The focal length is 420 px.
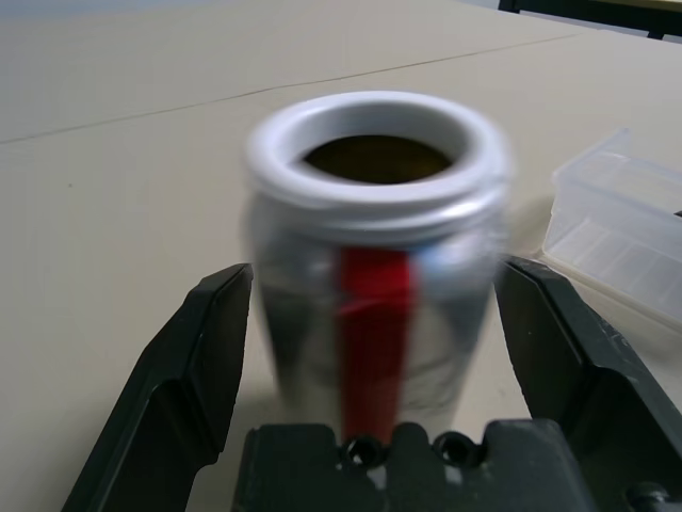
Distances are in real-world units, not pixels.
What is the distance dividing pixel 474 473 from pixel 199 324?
0.196 feet

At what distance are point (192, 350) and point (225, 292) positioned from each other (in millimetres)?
22

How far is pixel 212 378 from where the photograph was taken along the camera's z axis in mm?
88

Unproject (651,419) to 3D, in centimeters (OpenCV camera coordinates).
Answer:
(4.9, 2.6, 6.7)

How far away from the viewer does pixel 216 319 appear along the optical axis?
0.312ft

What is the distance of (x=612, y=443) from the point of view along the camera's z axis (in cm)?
7.4

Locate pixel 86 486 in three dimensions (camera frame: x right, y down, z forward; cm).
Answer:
(-3.8, 3.3, 6.0)

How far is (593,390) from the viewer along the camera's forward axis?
0.255 ft

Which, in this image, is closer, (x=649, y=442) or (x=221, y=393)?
(x=649, y=442)

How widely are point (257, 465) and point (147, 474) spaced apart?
0.079 feet

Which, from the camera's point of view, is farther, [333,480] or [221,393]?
[221,393]

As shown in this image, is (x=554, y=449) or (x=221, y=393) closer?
(x=554, y=449)

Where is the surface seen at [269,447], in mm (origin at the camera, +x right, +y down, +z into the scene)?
(-11, 28, 62)

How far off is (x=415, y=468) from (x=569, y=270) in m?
0.19

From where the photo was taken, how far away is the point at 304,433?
6.3 centimetres

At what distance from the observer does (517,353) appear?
0.11 m

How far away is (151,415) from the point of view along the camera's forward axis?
0.07m

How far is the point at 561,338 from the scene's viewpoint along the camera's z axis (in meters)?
0.09

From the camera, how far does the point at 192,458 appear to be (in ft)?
0.28
